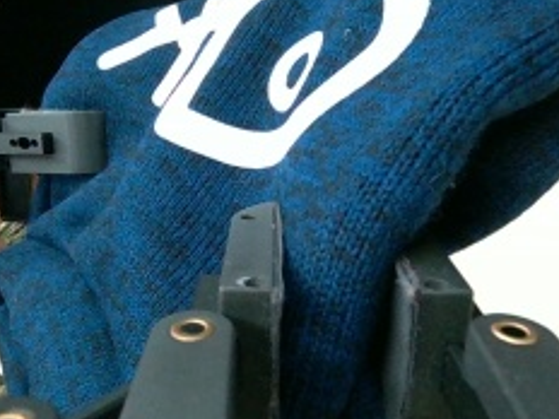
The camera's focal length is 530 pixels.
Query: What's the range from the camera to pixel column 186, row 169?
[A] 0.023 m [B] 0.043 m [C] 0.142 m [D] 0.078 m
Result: C
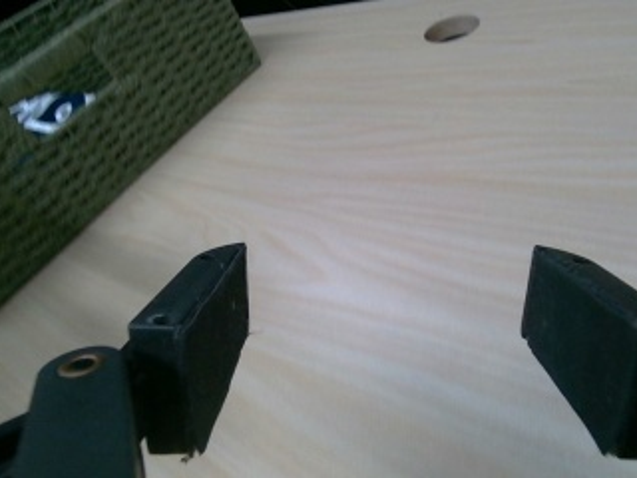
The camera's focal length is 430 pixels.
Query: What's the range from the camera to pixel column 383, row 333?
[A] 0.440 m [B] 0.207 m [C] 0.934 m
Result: B
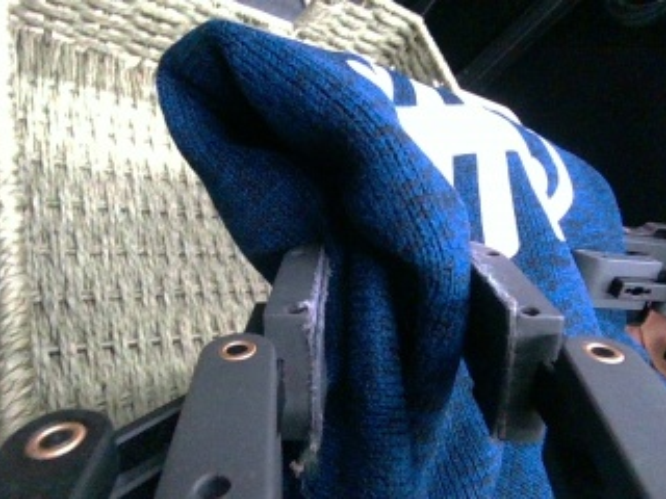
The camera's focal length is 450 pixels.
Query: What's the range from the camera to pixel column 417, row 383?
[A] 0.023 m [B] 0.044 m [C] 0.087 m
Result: C
